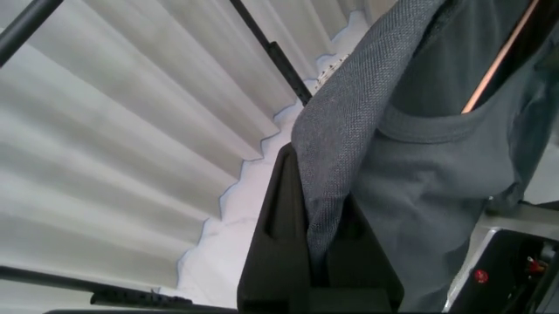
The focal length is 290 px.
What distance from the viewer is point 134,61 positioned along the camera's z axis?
105.0 cm

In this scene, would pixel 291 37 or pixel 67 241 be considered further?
pixel 291 37

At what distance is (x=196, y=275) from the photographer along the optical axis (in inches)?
56.81

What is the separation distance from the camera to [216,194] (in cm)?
157.4

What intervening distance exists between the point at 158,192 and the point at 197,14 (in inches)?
31.01

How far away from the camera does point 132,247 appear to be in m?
1.329

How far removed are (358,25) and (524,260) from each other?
1.519 metres

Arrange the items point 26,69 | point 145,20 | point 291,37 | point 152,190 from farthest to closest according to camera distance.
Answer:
point 291,37
point 152,190
point 145,20
point 26,69

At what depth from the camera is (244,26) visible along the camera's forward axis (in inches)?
50.87

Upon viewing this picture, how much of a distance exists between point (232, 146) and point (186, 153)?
266 millimetres

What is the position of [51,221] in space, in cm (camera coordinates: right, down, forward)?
(-84.5, 23.4, 105.1)

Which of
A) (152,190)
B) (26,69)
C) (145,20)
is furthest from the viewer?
(152,190)

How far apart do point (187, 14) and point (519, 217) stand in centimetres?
127.0

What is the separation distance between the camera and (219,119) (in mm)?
1345

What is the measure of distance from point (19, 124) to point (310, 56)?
1.365 metres

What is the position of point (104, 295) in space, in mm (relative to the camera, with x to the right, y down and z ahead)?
(-381, 301, 618)

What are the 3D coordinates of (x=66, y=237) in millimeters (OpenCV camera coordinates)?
(-825, 310, 1099)

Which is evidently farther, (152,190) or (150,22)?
(152,190)

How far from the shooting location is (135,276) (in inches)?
51.48

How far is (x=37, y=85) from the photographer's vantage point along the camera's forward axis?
2.913 feet

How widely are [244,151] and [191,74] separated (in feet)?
1.642

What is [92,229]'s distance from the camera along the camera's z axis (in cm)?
117.4
